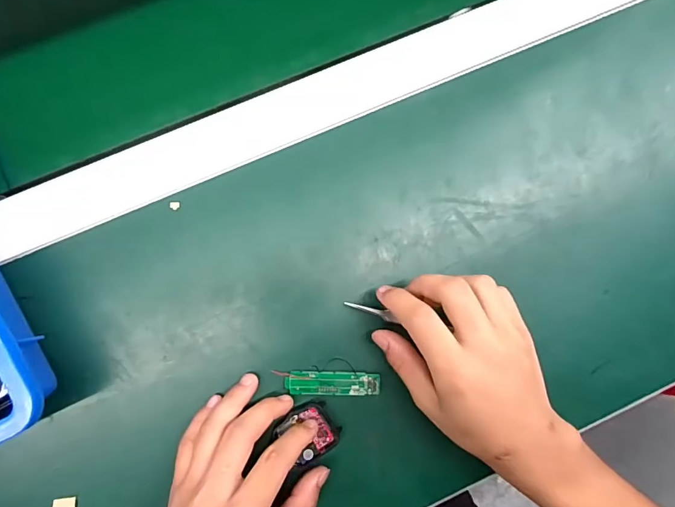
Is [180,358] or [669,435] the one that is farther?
[669,435]

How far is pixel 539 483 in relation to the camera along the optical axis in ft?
0.901

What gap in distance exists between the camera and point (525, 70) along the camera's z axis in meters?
0.365

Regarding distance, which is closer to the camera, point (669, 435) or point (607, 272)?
point (607, 272)

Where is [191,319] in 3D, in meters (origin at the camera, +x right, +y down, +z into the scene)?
(-0.111, 0.050, 0.300)

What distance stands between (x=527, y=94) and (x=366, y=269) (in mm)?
197

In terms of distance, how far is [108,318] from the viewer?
292 mm

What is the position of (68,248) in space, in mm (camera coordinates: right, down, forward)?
(-198, -3, 290)

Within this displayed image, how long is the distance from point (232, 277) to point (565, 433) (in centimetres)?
25.9

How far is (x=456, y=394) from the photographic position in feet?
0.848

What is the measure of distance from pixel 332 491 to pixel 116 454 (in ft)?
0.537

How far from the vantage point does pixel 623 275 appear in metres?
0.359

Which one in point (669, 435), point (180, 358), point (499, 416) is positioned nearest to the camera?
point (499, 416)

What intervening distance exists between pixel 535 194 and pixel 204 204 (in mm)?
261

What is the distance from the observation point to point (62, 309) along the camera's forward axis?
284mm

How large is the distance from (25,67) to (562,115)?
419 mm

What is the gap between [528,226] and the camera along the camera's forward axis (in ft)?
1.151

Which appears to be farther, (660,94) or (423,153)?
(660,94)

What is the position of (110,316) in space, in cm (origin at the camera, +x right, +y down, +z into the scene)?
(-17.0, 4.7, 29.2)

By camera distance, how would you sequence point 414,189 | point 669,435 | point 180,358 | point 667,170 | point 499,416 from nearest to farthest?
point 499,416, point 180,358, point 414,189, point 667,170, point 669,435

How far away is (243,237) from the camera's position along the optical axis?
1.016 ft

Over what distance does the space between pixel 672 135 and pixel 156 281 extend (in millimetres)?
435

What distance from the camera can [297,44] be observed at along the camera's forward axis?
34.6 cm
